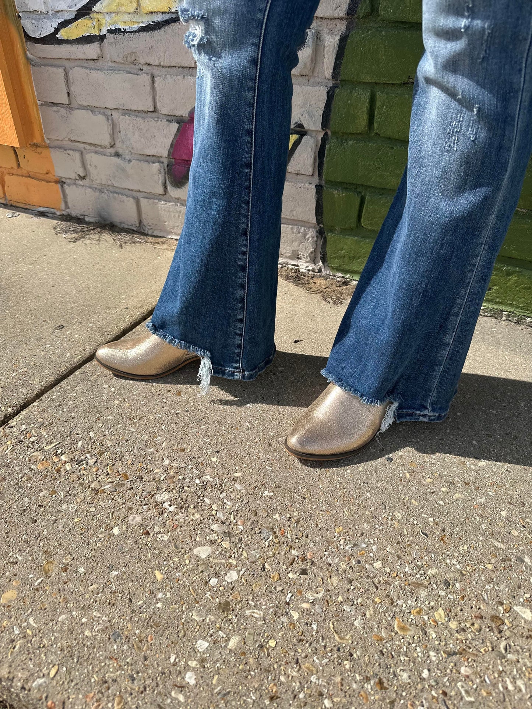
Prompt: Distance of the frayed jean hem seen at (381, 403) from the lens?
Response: The camera sees the frayed jean hem seen at (381, 403) at a depth of 93 cm.

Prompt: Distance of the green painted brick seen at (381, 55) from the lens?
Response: The camera sees the green painted brick seen at (381, 55) at a depth of 111 cm.

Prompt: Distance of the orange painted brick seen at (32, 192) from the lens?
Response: The camera sees the orange painted brick seen at (32, 192) at a depth of 156 cm.

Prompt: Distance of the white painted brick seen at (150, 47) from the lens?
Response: The camera sees the white painted brick seen at (150, 47) at a depth of 127 cm.

